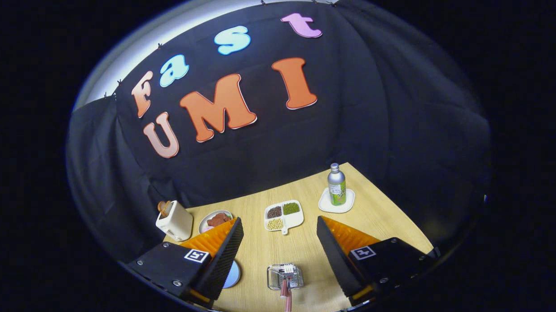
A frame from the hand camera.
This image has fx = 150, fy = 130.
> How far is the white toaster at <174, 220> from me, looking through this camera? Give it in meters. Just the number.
0.466
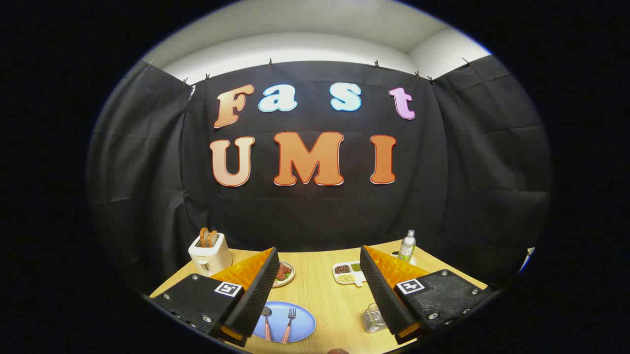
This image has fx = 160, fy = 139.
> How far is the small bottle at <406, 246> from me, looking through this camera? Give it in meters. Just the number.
0.334
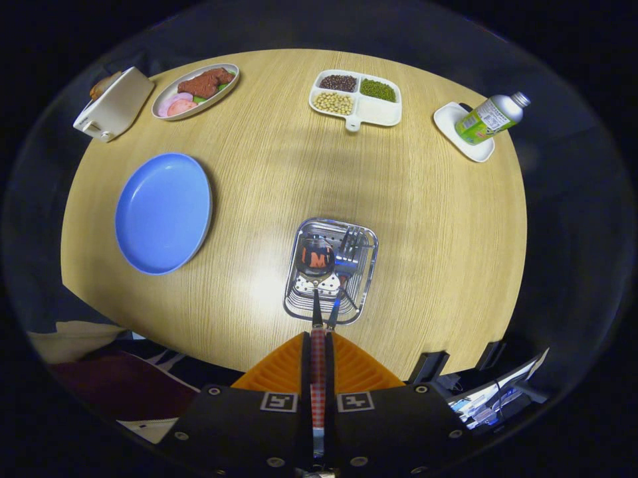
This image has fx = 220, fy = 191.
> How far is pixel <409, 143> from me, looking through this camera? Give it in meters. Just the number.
0.288
